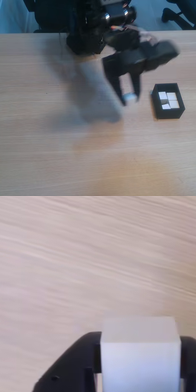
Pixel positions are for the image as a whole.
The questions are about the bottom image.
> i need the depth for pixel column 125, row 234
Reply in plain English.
Pixel column 125, row 234 has a depth from the camera of 182 mm.
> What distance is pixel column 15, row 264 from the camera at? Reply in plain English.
The z-distance from the camera to pixel column 15, row 264 is 185 mm.
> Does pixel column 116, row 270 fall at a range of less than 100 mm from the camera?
no
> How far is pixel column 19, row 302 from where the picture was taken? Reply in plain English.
In this image, the depth of pixel column 19, row 302 is roughly 183 mm.
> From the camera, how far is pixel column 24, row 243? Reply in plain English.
In this image, the depth of pixel column 24, row 243 is roughly 186 mm.
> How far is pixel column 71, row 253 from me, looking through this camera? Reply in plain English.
Measured from the camera, pixel column 71, row 253 is 183 mm away.
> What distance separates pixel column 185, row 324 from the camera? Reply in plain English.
In camera coordinates, pixel column 185, row 324 has a depth of 177 mm.
